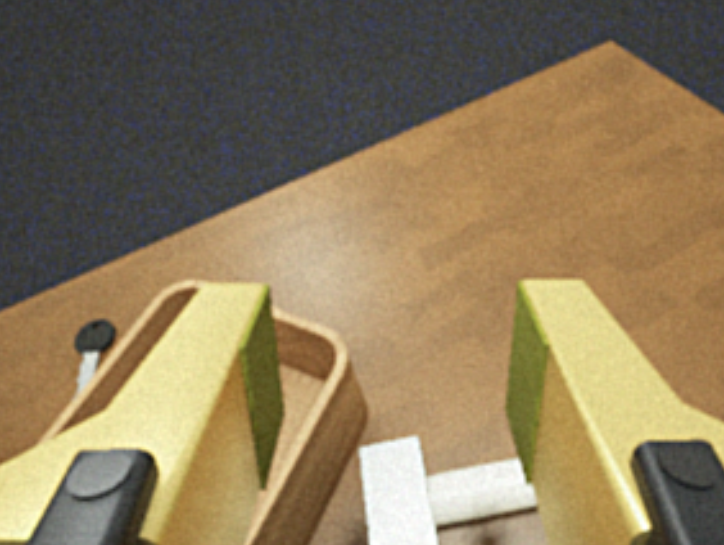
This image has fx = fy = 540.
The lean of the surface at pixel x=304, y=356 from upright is 0°.
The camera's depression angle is 54°.
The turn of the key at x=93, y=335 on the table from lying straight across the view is 75°.
